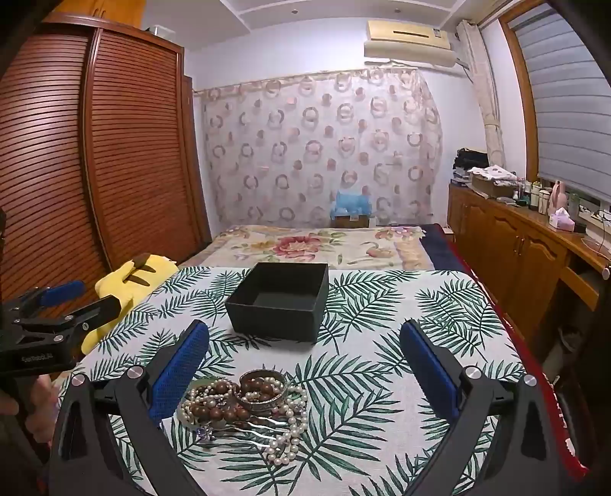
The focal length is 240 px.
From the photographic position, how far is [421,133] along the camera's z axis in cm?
173.2

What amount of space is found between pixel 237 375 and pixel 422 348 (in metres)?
0.247

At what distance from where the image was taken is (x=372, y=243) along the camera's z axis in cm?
130.3

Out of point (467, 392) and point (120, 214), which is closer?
point (467, 392)

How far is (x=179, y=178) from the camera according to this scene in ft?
3.985

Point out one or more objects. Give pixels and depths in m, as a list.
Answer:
- black box (280, 301): 0.400 m
- jewelry (244, 404): 0.195 m
- leaf-print tablecloth (381, 381): 0.234 m

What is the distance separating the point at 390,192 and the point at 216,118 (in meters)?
1.867

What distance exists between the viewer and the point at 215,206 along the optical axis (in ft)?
7.774

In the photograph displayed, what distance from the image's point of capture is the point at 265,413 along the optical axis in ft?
0.647

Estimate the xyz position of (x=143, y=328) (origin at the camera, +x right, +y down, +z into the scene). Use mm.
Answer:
(-294, 131, 344)

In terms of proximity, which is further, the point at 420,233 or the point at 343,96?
the point at 343,96

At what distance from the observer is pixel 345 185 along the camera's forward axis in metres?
2.112

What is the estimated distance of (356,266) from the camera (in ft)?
3.543

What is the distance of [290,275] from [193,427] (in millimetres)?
289

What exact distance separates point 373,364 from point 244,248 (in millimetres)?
1173

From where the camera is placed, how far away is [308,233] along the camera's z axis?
1.496 m

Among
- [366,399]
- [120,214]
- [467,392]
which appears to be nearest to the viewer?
[467,392]

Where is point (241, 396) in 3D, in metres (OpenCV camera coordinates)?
(-0.069, 0.152, 0.219)
